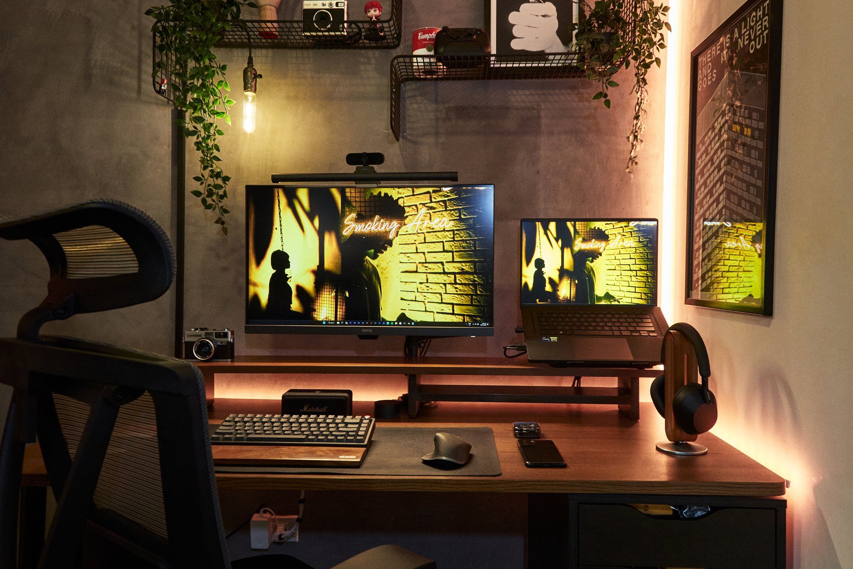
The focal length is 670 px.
between the computer monitor seen at 370,260 and the mechanical keyboard seen at 296,430 which is further from camera -> computer monitor
the wooden headphone stand vs the laptop, which is further away -> laptop
What distance separates the desk mat from the camera? I need it in cm. Leave out the unit. -> 133
